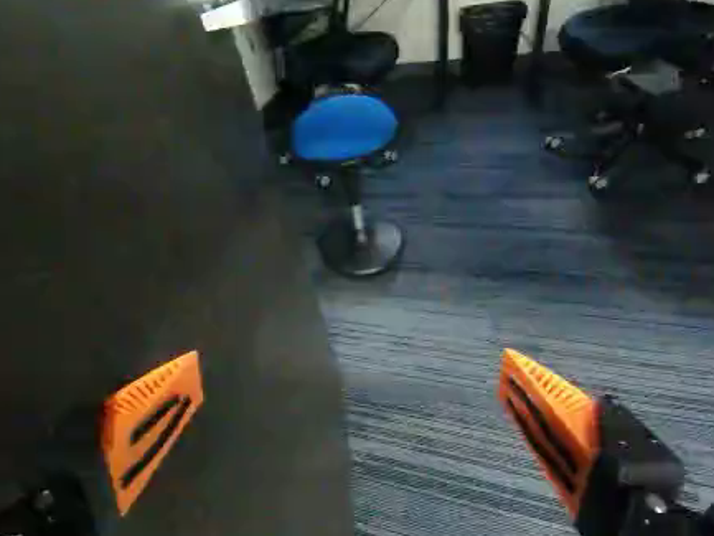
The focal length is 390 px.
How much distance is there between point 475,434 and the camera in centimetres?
101.7

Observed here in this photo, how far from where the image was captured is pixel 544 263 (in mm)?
1394

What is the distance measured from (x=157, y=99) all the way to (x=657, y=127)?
7.258ft

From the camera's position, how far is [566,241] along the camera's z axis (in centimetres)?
145.3

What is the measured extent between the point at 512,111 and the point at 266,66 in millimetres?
1551

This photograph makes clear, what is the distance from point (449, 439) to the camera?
1.017m

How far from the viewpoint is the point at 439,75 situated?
2.636m

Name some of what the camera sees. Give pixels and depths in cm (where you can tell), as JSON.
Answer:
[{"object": "door", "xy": [15, 173]}, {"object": "carpet", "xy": [454, 439], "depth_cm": 101.6}, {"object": "silver handle", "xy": [226, 0], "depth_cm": 32.9}, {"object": "office chair", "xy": [627, 35], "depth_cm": 137.6}, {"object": "bin", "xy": [490, 35], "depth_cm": 230.8}, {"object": "blue stool", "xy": [345, 126], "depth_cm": 114.1}]

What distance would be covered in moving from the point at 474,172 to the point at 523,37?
128.7 centimetres

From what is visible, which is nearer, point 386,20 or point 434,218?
point 434,218

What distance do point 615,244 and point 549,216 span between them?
24.9 cm

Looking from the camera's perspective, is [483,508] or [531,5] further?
[531,5]

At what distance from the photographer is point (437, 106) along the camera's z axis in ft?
7.922

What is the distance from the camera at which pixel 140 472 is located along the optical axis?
0.442ft

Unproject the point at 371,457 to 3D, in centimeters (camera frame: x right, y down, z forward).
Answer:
(3.8, 48.9, 101.0)

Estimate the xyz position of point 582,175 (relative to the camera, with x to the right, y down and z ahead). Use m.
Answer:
(0.966, -0.395, 1.717)

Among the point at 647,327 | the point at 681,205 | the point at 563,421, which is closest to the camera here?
the point at 563,421

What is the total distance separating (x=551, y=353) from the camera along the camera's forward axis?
45.16 inches
